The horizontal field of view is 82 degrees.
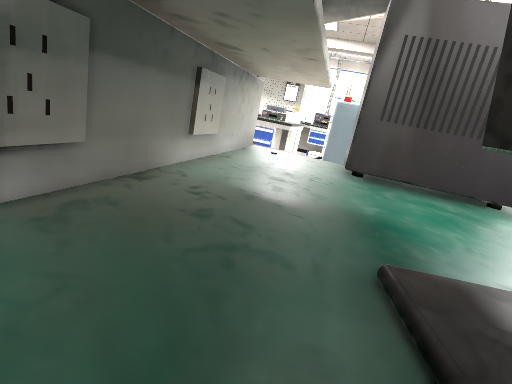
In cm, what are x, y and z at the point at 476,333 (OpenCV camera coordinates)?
(9.5, 6.1, 12.8)

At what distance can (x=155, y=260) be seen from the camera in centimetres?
15.6

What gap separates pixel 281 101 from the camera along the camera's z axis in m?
4.507

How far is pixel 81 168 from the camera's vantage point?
23.4 cm

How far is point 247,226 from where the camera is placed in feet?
0.738

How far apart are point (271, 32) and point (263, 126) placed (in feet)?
12.185

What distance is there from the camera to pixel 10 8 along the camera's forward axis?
15.4cm

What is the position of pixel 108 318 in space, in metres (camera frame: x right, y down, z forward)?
(-0.056, 0.048, 0.112)

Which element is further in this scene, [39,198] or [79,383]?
[39,198]

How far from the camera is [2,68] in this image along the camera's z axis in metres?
0.158

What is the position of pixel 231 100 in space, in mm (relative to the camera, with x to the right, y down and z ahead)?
(-42, -157, 508)

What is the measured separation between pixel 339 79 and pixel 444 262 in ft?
26.329

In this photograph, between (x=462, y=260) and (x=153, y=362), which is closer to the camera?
(x=153, y=362)

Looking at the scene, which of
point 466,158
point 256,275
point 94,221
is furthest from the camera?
point 466,158

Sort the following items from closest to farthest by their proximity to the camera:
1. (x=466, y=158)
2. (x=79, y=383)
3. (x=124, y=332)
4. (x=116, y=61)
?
(x=79, y=383) < (x=124, y=332) < (x=116, y=61) < (x=466, y=158)

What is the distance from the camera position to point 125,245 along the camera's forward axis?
0.540ft

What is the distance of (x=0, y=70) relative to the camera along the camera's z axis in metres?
0.157

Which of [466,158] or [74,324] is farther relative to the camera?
[466,158]

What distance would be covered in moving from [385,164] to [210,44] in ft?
1.175

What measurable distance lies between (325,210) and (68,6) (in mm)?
264

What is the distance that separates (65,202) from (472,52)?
1.930 feet

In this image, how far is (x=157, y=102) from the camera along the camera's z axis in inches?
12.13

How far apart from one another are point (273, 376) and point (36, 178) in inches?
7.74
